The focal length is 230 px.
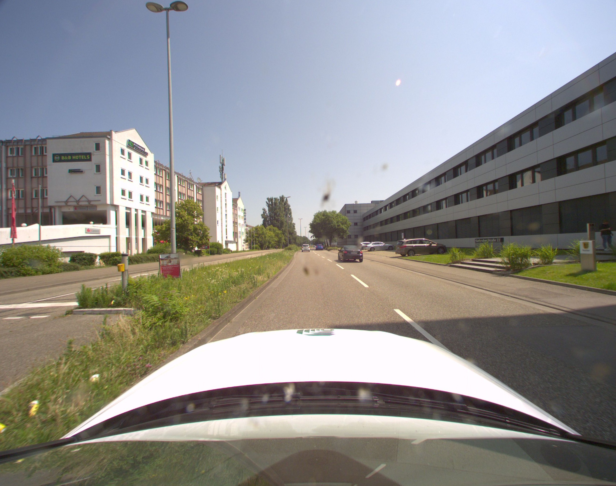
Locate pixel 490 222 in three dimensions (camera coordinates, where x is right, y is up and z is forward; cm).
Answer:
(1768, 188, 2281)

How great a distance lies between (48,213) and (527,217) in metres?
55.8

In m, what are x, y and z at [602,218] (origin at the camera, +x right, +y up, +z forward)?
(17.59, 1.38, 13.99)

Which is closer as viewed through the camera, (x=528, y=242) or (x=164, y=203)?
(x=528, y=242)

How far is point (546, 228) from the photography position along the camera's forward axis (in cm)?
1724

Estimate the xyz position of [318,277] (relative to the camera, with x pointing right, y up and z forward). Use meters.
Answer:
(0.28, -1.63, 10.56)

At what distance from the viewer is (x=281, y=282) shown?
9.46 meters

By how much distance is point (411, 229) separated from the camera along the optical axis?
41265mm

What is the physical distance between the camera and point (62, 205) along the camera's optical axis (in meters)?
30.6

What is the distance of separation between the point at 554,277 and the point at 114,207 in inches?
1693

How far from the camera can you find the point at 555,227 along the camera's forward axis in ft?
54.5

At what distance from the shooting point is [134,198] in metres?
34.8

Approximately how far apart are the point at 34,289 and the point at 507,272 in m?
20.7

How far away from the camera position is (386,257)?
2330 centimetres

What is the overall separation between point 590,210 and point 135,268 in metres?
33.6

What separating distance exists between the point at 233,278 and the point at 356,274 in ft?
20.7

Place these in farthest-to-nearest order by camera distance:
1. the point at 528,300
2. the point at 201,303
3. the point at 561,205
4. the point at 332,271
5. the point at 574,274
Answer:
the point at 561,205, the point at 332,271, the point at 574,274, the point at 528,300, the point at 201,303

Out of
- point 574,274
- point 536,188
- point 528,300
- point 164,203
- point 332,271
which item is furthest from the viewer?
point 164,203

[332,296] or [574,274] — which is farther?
[574,274]

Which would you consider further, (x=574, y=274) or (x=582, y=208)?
(x=582, y=208)

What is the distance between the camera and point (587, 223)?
1297 cm

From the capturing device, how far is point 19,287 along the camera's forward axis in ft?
37.5

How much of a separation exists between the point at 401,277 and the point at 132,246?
127 feet
